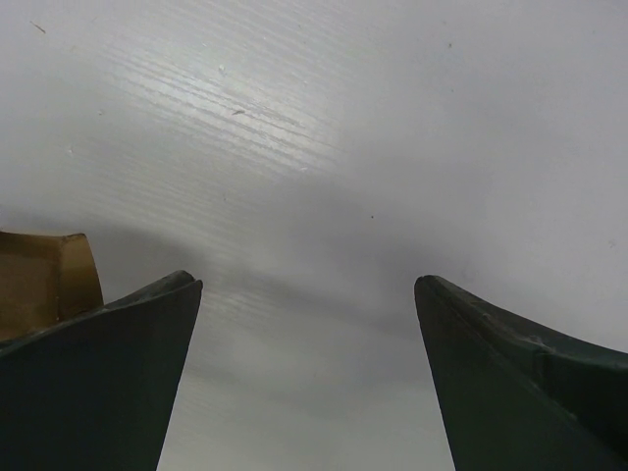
distance camera point 381,124
a. 660 millimeters
b. 1181 millimeters
c. 369 millimeters
d. 206 millimeters
d. 206 millimeters
the depth at point 261,420?
a. 228 millimeters
b. 347 millimeters
a. 228 millimeters
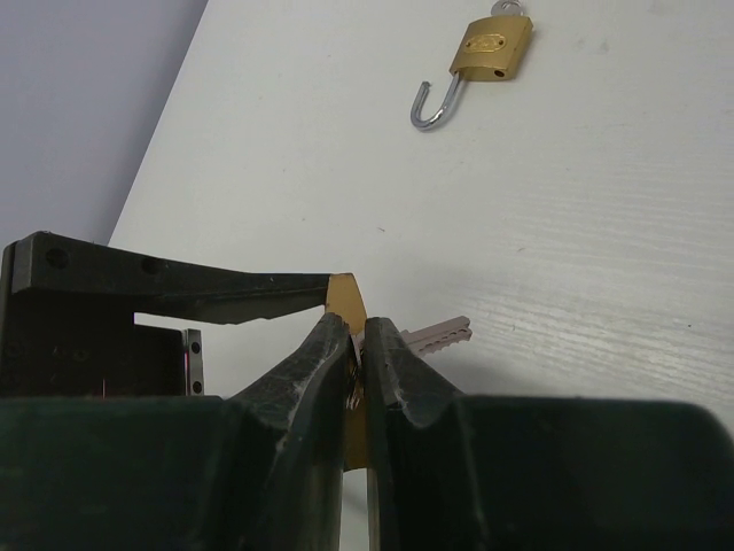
distance camera point 626,239
a. 228 millimeters
b. 442 millimeters
c. 856 millimeters
d. 118 millimeters
a. 228 millimeters
the depth at point 674,187?
a. 90 millimeters
b. 141 millimeters
c. 221 millimeters
c. 221 millimeters
